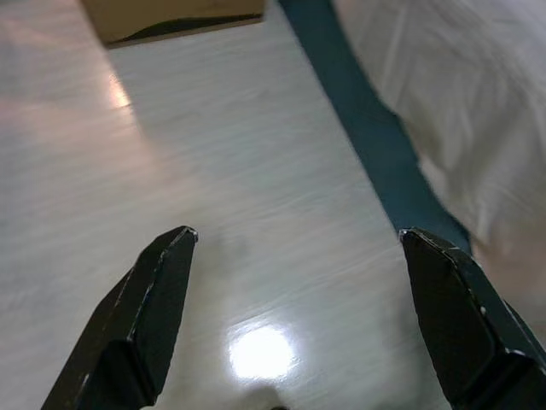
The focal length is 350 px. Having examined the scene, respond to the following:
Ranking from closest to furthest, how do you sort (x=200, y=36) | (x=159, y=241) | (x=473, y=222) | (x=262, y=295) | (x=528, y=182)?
(x=159, y=241)
(x=528, y=182)
(x=473, y=222)
(x=262, y=295)
(x=200, y=36)

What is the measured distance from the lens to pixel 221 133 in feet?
2.761

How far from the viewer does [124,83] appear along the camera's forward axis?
863 millimetres

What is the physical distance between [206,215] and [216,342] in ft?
0.875

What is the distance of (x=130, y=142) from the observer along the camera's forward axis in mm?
817

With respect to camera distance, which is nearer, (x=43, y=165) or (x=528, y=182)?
(x=528, y=182)

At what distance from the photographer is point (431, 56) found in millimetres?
541

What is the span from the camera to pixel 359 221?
810mm

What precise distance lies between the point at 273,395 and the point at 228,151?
532 mm

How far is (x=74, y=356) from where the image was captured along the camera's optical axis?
0.065m

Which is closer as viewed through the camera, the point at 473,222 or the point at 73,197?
the point at 473,222

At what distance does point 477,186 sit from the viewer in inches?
20.64

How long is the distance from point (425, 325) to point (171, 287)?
2.68 inches

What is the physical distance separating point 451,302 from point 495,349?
0.015 meters

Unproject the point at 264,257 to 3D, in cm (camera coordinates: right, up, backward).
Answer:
(-2.7, -12.3, -75.9)

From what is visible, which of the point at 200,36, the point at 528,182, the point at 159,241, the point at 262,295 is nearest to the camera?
the point at 159,241

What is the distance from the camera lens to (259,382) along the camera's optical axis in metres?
0.678

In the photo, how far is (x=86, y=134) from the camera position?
0.815 m

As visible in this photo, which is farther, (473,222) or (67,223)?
(67,223)

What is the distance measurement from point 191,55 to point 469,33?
664mm

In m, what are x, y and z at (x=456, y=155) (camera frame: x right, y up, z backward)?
(0.283, 0.071, -0.545)

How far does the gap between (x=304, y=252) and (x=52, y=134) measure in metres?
0.648

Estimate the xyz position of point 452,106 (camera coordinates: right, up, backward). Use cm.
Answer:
(26.8, 14.4, -52.8)
